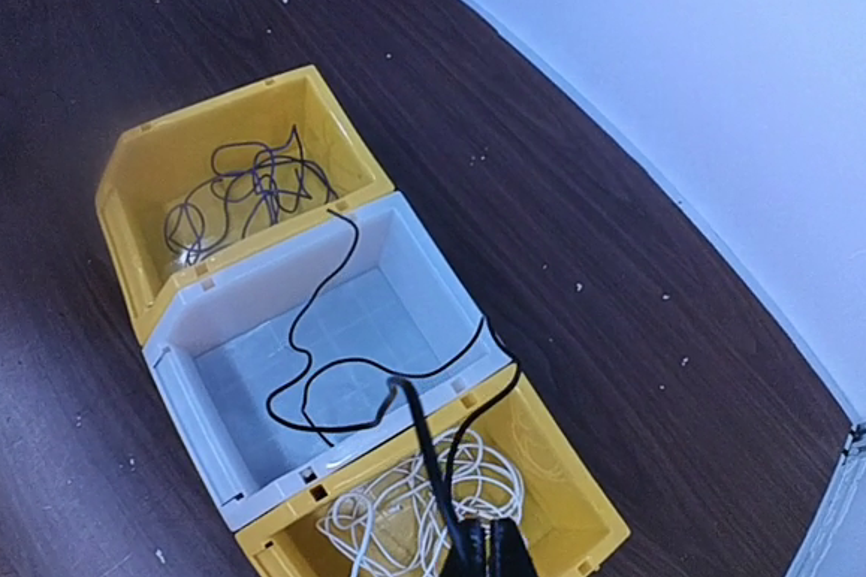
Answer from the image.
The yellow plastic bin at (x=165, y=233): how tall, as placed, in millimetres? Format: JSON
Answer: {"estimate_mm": 78}
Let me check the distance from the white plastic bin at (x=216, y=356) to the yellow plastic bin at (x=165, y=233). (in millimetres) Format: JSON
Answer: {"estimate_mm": 101}
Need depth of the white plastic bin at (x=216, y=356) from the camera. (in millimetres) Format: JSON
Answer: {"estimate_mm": 295}
